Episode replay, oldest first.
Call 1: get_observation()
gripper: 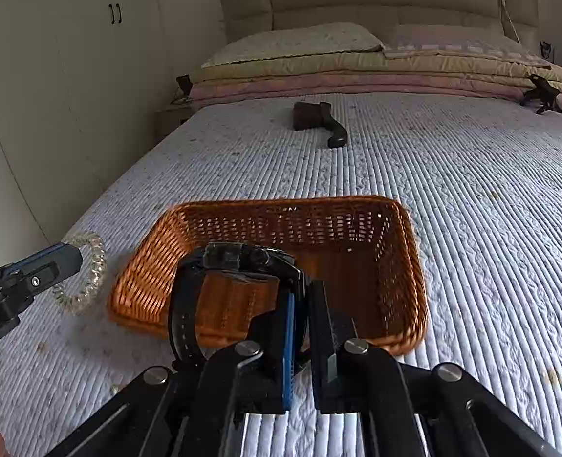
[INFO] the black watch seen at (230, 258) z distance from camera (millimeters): 119
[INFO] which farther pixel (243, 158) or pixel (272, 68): pixel (272, 68)
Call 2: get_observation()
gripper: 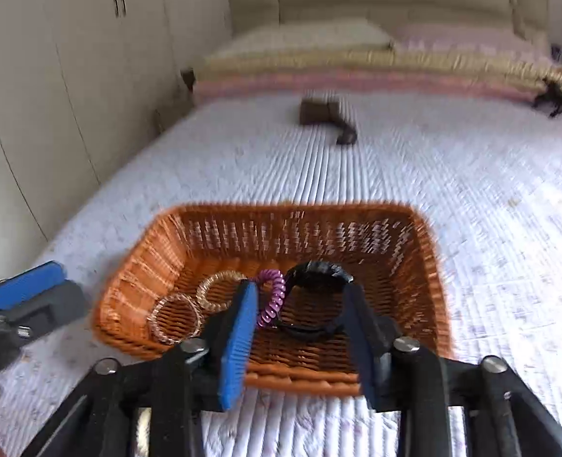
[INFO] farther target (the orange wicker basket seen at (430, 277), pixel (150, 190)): pixel (150, 190)
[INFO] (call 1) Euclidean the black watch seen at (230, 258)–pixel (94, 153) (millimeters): 1487
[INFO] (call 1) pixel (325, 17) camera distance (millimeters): 1269
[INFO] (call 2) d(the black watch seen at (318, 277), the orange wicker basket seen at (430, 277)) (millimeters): 88
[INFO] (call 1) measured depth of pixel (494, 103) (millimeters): 797
